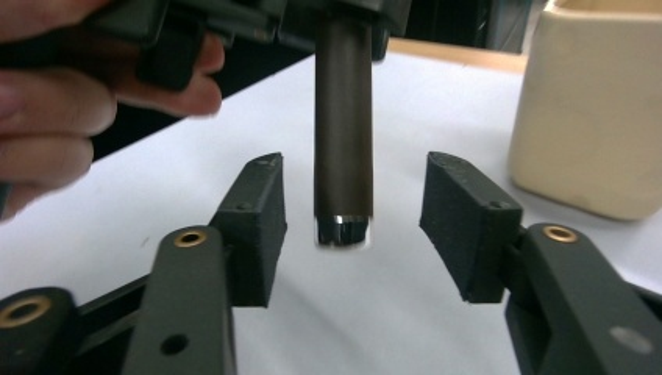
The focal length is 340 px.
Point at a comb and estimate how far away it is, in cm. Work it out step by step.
Pixel: (344, 147)
Opposite edges: (314, 133), (372, 133)
Size in pixels = 372 − 314 = 58 px
Real size ≈ 1.9 cm
Depth = focal length × real size ÷ size in pixels = 340 × 1.9 ÷ 58 = 11.1 cm
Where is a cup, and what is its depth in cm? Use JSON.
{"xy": [594, 110], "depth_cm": 16.3}
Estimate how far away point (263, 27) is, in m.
0.130
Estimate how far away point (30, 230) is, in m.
0.263
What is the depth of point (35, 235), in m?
0.258
